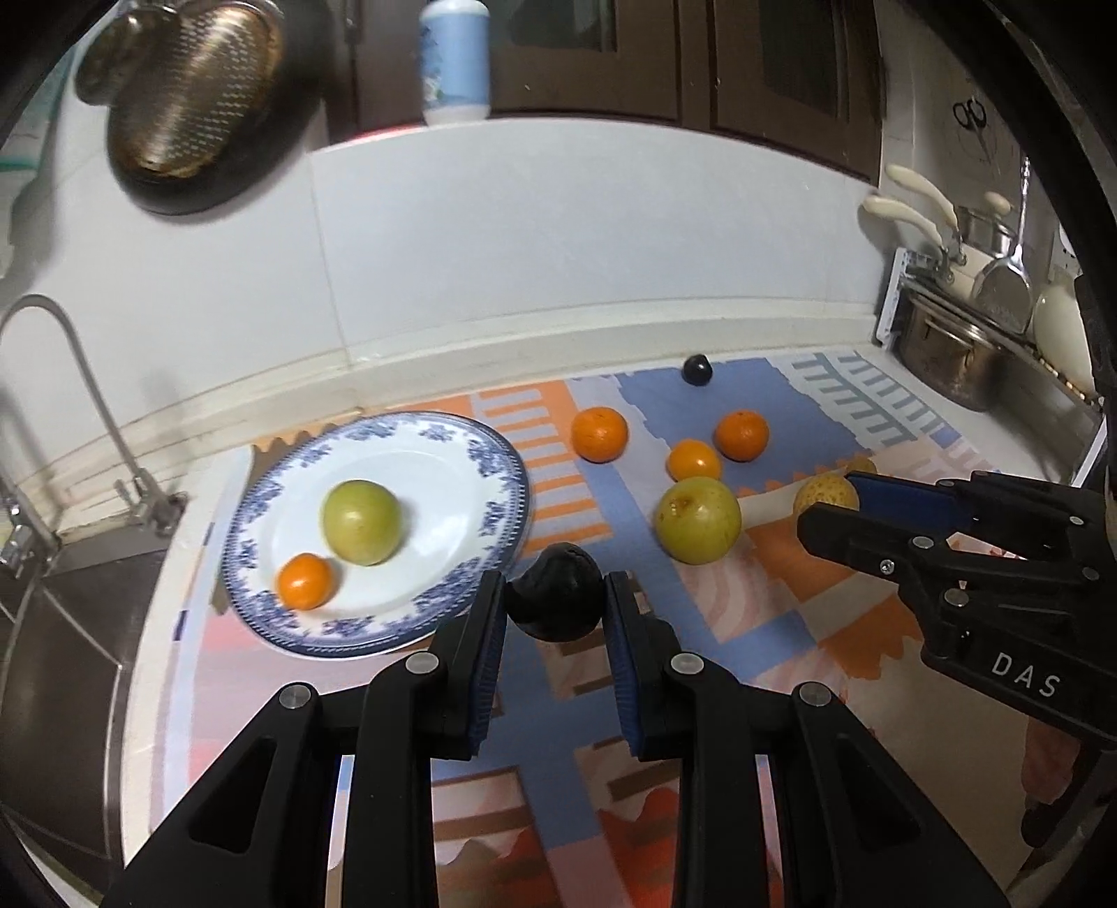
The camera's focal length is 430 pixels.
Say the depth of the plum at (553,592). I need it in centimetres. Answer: 10.7 centimetres.
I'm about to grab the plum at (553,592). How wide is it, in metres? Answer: 0.027 metres.
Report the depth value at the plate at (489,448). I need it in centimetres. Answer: 30.2 centimetres.
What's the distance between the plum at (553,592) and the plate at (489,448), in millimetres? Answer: 206 millimetres.
